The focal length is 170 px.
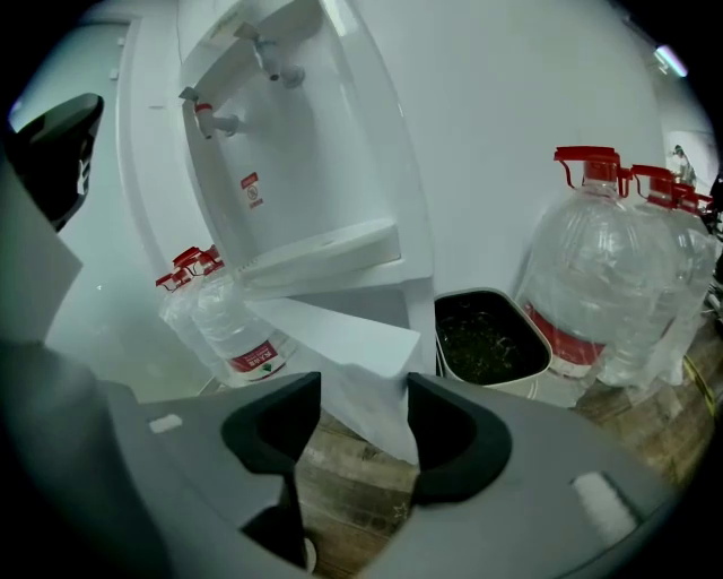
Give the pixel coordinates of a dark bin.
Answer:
(488, 336)

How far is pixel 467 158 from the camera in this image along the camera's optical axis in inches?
10.39

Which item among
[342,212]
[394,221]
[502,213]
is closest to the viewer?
[394,221]

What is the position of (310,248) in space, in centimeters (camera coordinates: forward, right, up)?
(16.0, -5.0, 3.8)

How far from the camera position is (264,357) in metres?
0.386

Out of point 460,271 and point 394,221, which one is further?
point 460,271

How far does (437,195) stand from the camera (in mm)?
310

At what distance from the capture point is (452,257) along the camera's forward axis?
0.355 meters

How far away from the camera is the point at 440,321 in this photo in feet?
1.328

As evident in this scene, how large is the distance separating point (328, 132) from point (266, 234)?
0.485 feet

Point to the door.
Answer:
[338,338]

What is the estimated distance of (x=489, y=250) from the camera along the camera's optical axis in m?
0.330

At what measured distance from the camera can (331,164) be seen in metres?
0.147

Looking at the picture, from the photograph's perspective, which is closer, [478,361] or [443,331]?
[478,361]

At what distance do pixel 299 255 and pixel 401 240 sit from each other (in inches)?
3.80

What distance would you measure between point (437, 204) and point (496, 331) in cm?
31.8

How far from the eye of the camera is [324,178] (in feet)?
0.509

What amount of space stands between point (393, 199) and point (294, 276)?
0.411 ft

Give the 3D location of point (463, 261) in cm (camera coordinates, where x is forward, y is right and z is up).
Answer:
(35.4, 23.5, 5.9)
